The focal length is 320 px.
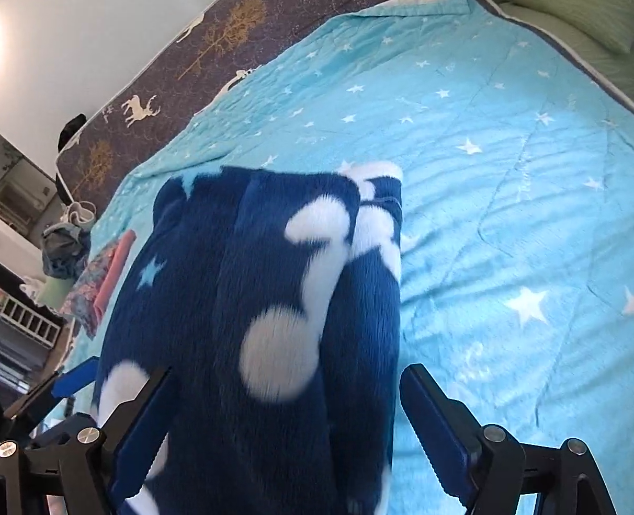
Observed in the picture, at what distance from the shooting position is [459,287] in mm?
204

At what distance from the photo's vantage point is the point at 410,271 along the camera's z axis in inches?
8.95

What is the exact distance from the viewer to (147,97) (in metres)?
1.12

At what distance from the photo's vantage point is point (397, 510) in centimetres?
13.0

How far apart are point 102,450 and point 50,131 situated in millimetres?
2056

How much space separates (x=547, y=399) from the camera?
13.5 cm

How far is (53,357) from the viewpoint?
302.6 centimetres

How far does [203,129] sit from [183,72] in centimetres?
39.3

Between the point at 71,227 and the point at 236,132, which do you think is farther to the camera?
the point at 71,227

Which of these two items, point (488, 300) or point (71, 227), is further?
point (71, 227)

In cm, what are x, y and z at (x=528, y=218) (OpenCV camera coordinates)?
(16.7, -3.4, 21.5)

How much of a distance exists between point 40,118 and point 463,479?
215.5 cm

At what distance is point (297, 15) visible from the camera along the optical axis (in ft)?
2.63

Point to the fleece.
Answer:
(269, 333)

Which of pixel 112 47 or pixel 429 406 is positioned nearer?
pixel 429 406

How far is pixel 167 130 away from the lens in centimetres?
107.3

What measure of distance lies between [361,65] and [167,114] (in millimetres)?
793

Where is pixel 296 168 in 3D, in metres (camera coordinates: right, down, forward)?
(-0.025, -0.115, 0.403)
